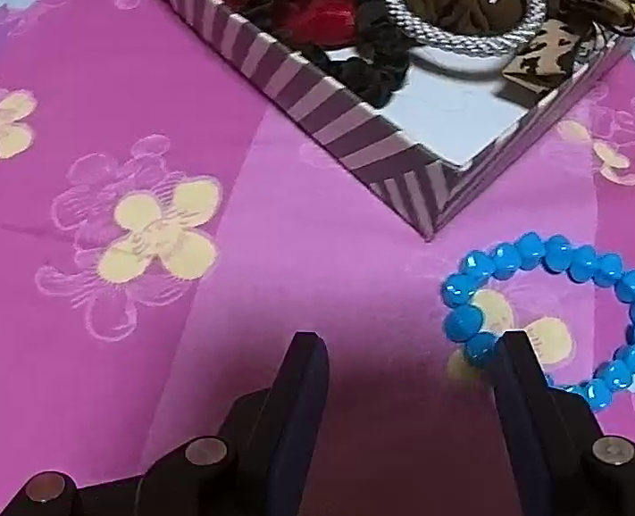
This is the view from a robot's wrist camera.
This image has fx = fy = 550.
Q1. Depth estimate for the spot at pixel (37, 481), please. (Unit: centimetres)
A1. About 7.5 centimetres

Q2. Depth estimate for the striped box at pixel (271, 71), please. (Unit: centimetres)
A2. About 16.1 centimetres

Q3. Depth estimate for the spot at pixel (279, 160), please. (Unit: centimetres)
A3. About 17.2 centimetres

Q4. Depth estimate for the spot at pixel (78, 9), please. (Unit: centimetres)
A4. About 20.6 centimetres

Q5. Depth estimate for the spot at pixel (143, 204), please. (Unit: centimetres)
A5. About 16.4 centimetres

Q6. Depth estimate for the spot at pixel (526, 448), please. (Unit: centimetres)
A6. About 8.4 centimetres

